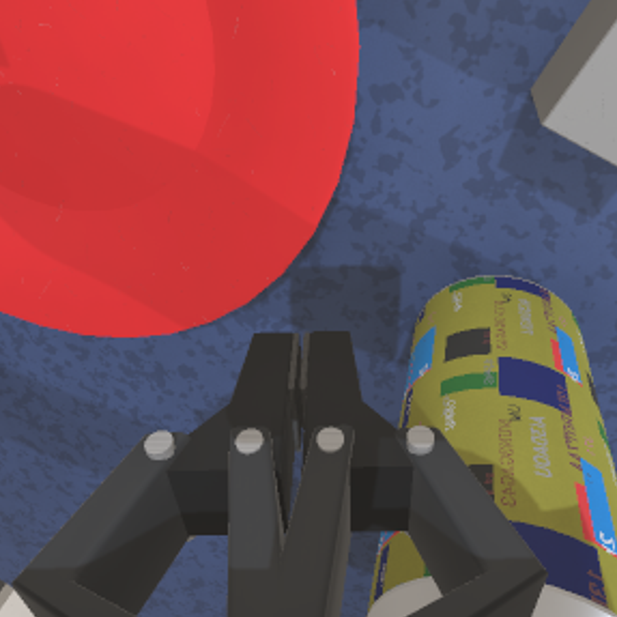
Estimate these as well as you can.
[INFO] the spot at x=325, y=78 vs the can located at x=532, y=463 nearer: The can located at x=532, y=463
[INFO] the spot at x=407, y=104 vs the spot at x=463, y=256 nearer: The spot at x=407, y=104
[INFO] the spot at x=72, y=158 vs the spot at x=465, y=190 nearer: The spot at x=465, y=190
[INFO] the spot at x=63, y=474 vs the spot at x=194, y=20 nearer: The spot at x=194, y=20
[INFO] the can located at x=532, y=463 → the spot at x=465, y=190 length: 96 mm
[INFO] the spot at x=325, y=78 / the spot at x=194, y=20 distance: 53 mm
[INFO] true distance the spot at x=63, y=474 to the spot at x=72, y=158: 241 mm
